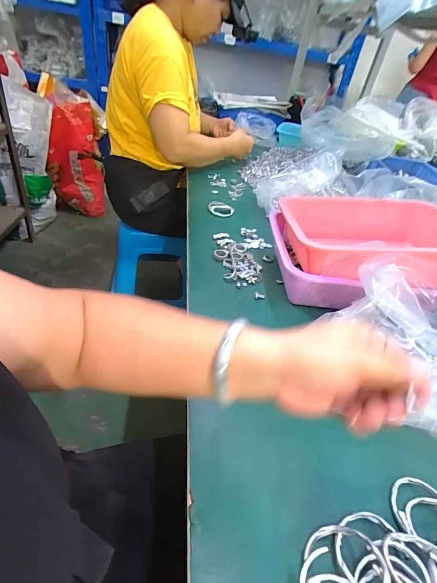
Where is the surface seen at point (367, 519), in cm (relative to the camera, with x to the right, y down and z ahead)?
(13.9, 21.2, 29.6)

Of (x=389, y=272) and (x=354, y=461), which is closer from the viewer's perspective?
(x=354, y=461)

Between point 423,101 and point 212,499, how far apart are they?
5.938 feet

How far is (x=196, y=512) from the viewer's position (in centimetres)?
28.2

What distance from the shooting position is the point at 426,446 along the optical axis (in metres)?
0.367

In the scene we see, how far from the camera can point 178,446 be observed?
1.695 feet

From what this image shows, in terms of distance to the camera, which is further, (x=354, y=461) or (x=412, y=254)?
(x=412, y=254)

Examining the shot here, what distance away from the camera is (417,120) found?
56.12 inches

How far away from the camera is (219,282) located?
551 mm

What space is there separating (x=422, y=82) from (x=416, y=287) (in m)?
2.446

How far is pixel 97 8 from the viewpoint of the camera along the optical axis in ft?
6.424

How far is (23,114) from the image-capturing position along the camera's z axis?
1.403m

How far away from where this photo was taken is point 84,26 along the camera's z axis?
2021 mm

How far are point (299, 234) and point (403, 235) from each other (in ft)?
0.953

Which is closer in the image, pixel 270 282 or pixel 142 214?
pixel 270 282

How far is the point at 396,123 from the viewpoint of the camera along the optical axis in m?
1.294

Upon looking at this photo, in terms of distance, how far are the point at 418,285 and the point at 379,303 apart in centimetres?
13.9

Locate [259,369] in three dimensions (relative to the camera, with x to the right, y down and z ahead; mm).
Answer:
(30, 57, 235)

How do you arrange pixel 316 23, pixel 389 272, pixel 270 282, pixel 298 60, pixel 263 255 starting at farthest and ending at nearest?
1. pixel 298 60
2. pixel 316 23
3. pixel 263 255
4. pixel 270 282
5. pixel 389 272

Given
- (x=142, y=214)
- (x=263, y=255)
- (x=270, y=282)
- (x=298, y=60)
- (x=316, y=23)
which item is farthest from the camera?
(x=298, y=60)

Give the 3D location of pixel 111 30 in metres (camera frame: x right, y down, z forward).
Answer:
(-0.703, -1.719, 2.095)

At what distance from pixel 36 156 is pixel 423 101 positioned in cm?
181.0

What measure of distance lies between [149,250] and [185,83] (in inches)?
20.75
